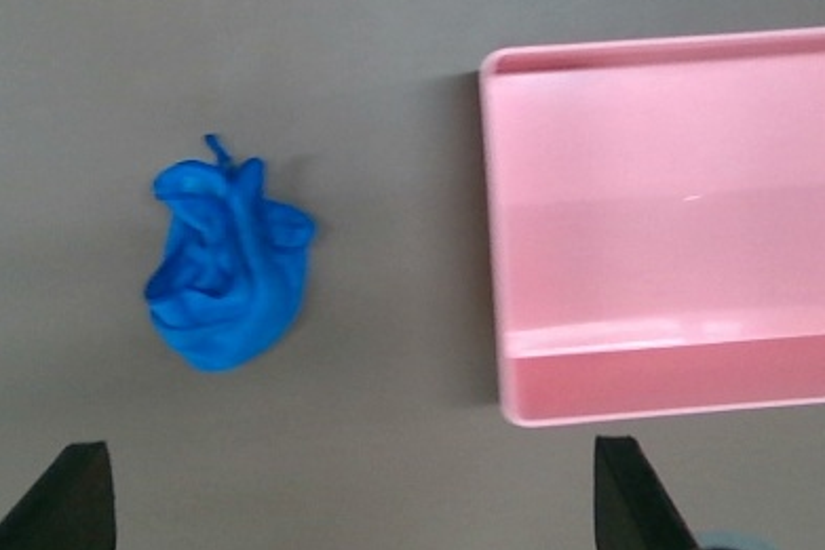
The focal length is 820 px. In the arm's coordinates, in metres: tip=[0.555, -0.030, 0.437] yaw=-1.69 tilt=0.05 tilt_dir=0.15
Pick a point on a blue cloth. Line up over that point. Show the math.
Blue cloth: at (226, 285)
Spot straight below the gripper: (395, 194)
Offset right in the image: about -0.119 m
Offset up in the image: about -0.060 m
Image right, in the arm's axes = (cos(yaw), sin(yaw)) = (cos(-1.69), sin(-1.69)) = (-0.119, -0.993)
Image up, in the arm's axes = (-sin(yaw), cos(yaw)) = (0.993, -0.119)
Move = offset right * image right + offset up * image up = -0.119 * (-0.119, -0.993) + (-0.060) * (0.993, -0.119) = (-0.045, 0.125) m
New position = tip + move = (0.555, -0.030) + (-0.045, 0.125) = (0.510, 0.095) m
Distance to move = sqrt((-0.045)^2 + 0.125^2) = 0.133 m
Lined up before the move (within 0.02 m)? 0.133 >= 0.02, so no
